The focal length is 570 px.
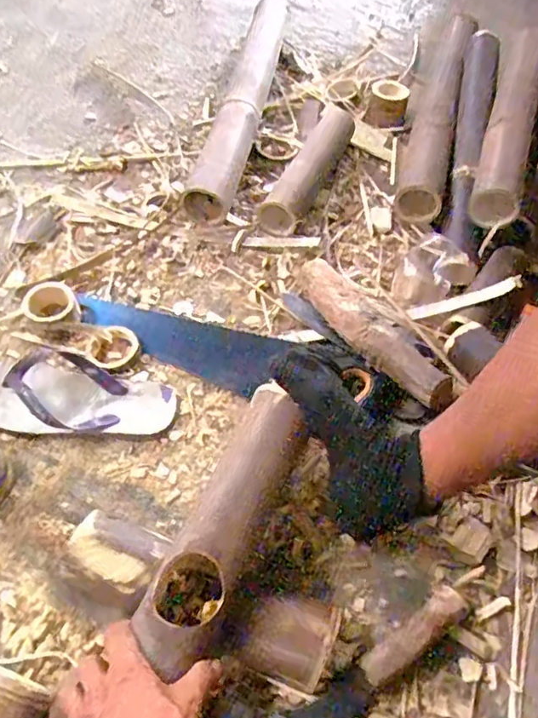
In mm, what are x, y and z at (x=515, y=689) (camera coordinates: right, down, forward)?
(243, 325, 563)

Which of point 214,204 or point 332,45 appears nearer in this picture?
point 214,204

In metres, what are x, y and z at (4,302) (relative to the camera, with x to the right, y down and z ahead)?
(-0.370, -0.079, 0.799)

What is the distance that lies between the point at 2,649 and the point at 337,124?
0.945 meters

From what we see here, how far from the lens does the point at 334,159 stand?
1.009 metres

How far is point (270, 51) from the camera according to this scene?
1111 millimetres

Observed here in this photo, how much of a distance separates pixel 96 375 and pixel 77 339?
0.260ft

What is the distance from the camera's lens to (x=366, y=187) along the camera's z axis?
0.976m

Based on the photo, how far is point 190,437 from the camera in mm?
708

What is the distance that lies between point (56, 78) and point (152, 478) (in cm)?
80.8

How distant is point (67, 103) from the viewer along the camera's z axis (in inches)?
41.18

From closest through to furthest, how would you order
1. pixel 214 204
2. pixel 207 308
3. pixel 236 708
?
pixel 236 708, pixel 207 308, pixel 214 204

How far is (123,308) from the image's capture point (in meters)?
0.812

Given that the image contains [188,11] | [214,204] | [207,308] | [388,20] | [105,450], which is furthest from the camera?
[388,20]

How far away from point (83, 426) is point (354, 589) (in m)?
0.361

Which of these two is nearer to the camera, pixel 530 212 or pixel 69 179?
pixel 530 212

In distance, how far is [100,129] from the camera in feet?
3.358

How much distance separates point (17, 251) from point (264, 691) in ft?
2.204

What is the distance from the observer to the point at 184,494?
669 mm

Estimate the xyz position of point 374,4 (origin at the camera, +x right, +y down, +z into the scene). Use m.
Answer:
(0.247, -0.833, 1.335)

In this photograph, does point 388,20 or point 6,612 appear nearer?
point 6,612

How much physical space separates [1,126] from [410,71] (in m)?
0.805

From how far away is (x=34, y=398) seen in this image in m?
0.672
